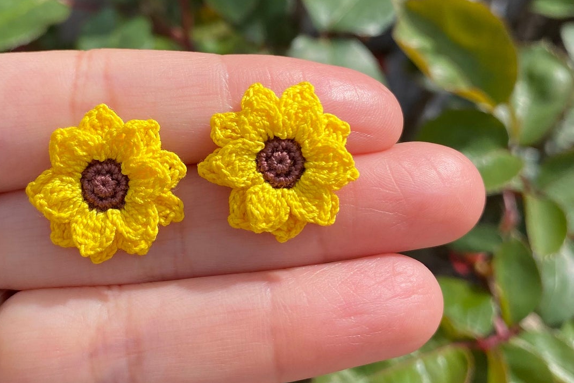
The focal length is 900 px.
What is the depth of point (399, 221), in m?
0.133
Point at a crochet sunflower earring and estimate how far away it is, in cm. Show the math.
Pixel: (108, 186)
Endpoints: (57, 243), (158, 125)
Apparent span = √((158 - 57)² + (243 - 125)²) = 155 px
Actual span ≈ 2.3 cm
Depth = focal length · actual span / apparent span = 900 · 2.3 / 155 = 13.4 cm
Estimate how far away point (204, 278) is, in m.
0.136
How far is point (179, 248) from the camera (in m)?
0.138
